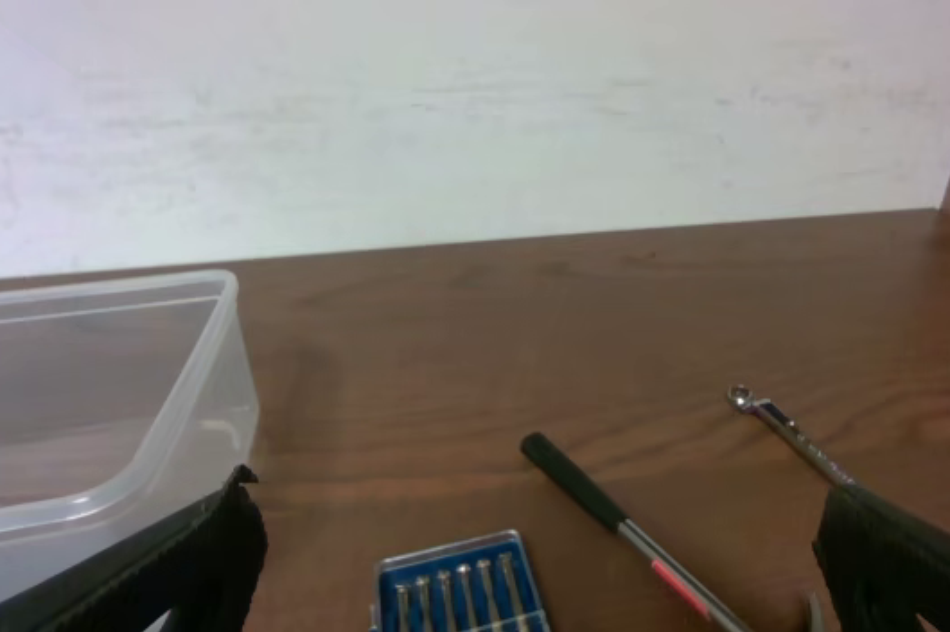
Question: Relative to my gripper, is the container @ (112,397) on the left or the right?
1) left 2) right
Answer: 1

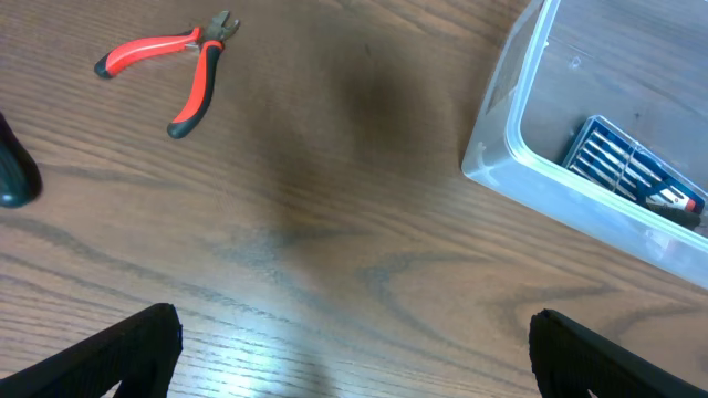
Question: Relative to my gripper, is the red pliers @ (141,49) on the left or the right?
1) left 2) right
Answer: 1

